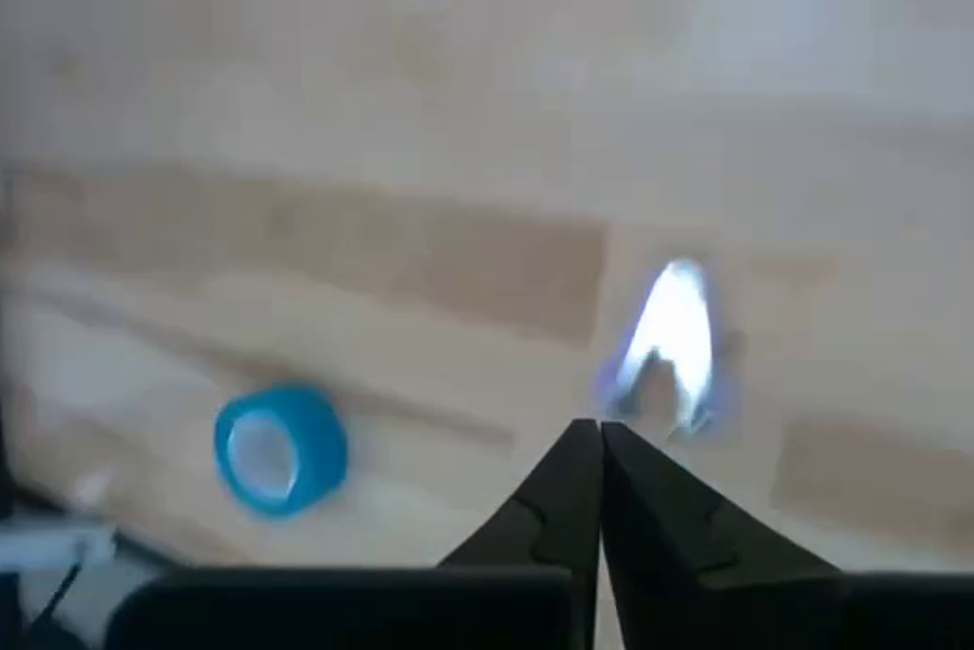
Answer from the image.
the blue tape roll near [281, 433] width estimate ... 2.5in
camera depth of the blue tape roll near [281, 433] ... 10.8in
